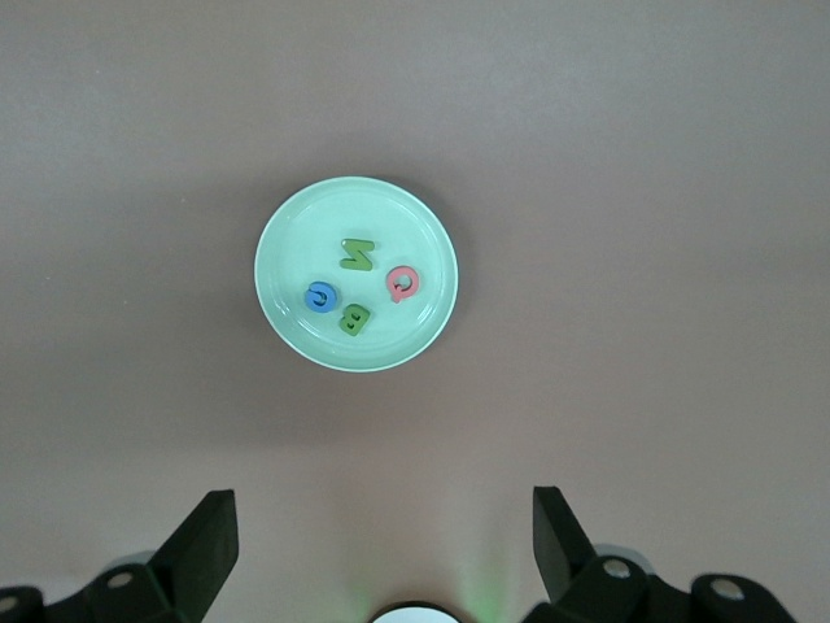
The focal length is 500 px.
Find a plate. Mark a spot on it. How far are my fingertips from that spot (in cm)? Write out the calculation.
Where the fingertips would meet: at (384, 496), depth ~ 16.4 cm
Plate: at (355, 266), depth ~ 50.5 cm
Forward = object depth - fingertip depth = 50.5 - 16.4 = 34.1 cm
Right of the fingertips ~ -5.1 cm
Down from the fingertips ~ -10.7 cm
Straight-line distance = sqrt(forward**2 + right**2 + down**2) = sqrt(34.1**2 + (-5.1)**2 + (-10.7)**2) = 36.1 cm
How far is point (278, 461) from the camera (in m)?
0.593
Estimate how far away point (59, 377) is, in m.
0.556
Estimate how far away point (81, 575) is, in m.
0.656
